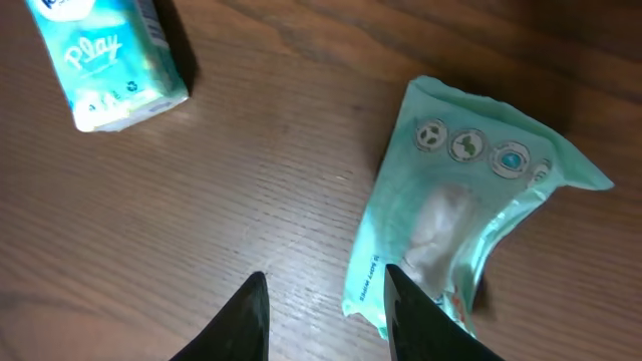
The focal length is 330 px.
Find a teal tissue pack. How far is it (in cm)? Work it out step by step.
Position in the image: (110, 60)
Edges: (55, 72), (162, 29)
Apparent size = sqrt((162 - 55)**2 + (72 - 29)**2) = 115 px
Real size ~ 5.4 cm
Distance from the camera = focal length * real size / apparent size = 330 * 5.4 / 115 = 15.5 cm
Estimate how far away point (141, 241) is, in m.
0.193
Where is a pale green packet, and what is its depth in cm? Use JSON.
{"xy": [451, 220], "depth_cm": 12.4}
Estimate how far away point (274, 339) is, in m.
0.183
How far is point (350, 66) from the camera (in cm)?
15.8
